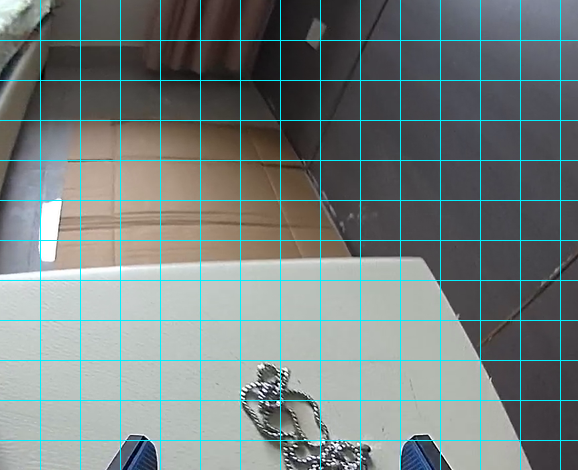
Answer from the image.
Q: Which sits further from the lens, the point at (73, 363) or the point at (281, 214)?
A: The point at (281, 214)
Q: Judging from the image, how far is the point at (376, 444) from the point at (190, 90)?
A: 1.447 m
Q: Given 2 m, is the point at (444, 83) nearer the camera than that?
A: Yep
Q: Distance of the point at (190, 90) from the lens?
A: 1.424 m
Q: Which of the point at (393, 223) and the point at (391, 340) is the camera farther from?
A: The point at (393, 223)
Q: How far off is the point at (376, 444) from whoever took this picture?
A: 0.195 m
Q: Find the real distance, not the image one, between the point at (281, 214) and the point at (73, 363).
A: 0.878 m
